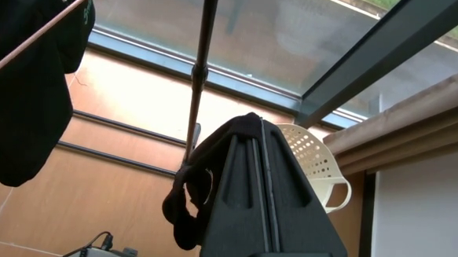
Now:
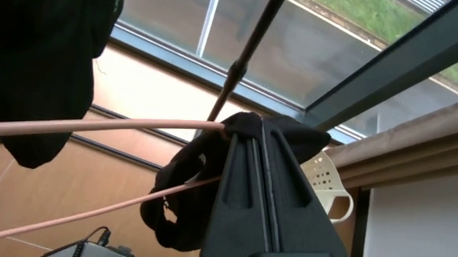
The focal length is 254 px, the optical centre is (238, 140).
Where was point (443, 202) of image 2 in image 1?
[448, 181]
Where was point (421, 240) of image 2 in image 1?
[428, 221]
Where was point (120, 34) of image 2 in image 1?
[109, 41]
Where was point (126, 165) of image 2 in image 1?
[127, 170]
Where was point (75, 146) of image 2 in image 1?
[75, 156]
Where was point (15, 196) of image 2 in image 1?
[24, 209]
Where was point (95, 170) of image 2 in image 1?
[97, 178]
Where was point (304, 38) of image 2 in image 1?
[288, 25]
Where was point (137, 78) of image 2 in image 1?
[130, 83]
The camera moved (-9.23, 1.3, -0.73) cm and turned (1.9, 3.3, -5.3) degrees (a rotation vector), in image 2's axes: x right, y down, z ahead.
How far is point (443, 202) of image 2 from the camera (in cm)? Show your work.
Same point in image 1: (448, 181)
Lens distortion: small
Corrected for the turn = (448, 181) rotated by (-1.9, -3.3, 5.3) degrees = (421, 206)
Parallax in x = 421 - 443 = -22 px
Pixels from centre = 421 - 238 = 183 px
Depth = (focal length * move right - pixels from centre * move ahead) / parallax = (254 * (-9.23) - 183 * (-0.73)) / (-22) = (-2344.42 - (-133.59)) / (-22) = -2210.83 / (-22) = 100.5 cm
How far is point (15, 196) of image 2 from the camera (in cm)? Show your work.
Same point in image 1: (24, 209)
Lens distortion: too large to triangulate
Depth by eye ≈ 98.9 cm
